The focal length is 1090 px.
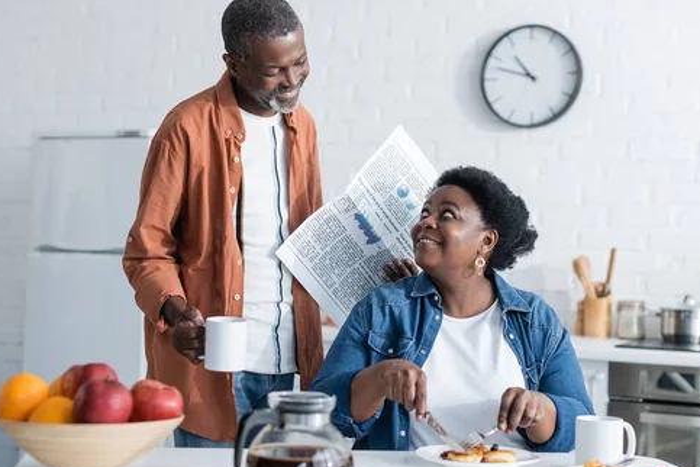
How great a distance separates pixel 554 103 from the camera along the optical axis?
421 cm

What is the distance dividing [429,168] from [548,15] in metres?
1.85

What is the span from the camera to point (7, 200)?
16.6 feet

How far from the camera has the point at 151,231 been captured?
2.20 meters

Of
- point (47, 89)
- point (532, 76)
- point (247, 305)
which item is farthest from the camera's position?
point (47, 89)

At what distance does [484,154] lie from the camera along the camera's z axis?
4315mm

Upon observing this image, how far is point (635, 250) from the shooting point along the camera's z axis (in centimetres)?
410

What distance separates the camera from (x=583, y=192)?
4167 millimetres

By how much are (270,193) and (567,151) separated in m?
2.14

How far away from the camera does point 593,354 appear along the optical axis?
352 cm

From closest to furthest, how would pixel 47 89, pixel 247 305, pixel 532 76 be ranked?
pixel 247 305 < pixel 532 76 < pixel 47 89

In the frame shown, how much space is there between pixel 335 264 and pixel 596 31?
7.15 feet

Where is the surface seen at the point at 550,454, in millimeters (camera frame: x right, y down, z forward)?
(358, 396, 1944)

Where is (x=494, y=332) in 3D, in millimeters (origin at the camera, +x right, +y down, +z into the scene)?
(297, 203, 2224)

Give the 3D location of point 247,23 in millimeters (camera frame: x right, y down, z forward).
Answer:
(-206, -420, 2191)

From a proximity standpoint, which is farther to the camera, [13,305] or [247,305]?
[13,305]

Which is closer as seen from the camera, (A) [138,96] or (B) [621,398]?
(B) [621,398]

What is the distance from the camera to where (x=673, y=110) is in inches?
160

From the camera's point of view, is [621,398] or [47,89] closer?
[621,398]

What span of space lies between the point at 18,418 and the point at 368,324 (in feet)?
2.72

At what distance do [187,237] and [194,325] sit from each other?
1.07 feet

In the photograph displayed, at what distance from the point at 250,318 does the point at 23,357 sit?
2.53 metres

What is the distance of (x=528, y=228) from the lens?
2437 mm
